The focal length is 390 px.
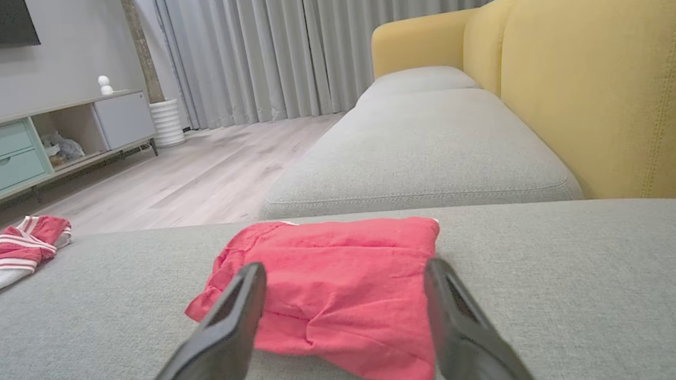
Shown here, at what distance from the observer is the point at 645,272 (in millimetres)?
289

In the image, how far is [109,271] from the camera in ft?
1.36

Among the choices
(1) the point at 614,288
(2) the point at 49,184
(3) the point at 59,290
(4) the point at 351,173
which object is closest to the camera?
(1) the point at 614,288

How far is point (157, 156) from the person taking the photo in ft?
10.16

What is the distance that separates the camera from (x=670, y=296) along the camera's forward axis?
0.849ft

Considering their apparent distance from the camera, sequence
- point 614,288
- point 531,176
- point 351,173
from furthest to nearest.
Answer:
point 351,173
point 531,176
point 614,288

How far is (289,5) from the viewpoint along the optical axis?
370.2cm

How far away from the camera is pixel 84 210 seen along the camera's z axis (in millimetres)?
2036

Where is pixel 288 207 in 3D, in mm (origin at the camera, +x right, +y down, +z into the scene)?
(-86, 32, 691)

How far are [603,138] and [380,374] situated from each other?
2.021 ft

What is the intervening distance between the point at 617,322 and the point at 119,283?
0.42 metres

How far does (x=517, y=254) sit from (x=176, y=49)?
429.9 centimetres

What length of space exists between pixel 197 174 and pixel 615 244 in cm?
235.5

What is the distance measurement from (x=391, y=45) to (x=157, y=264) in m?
2.75

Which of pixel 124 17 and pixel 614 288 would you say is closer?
pixel 614 288

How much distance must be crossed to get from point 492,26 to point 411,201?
132.9 cm

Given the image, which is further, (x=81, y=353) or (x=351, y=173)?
(x=351, y=173)

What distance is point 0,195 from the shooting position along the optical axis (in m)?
1.90

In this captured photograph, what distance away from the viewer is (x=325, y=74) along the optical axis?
383.4cm

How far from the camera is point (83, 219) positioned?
1908 mm

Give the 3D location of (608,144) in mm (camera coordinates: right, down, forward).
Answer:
(427, -71, 627)

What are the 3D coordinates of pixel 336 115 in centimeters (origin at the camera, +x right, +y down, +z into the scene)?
(-1.9, -68.1, 376.1)

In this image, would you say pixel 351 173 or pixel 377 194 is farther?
pixel 351 173
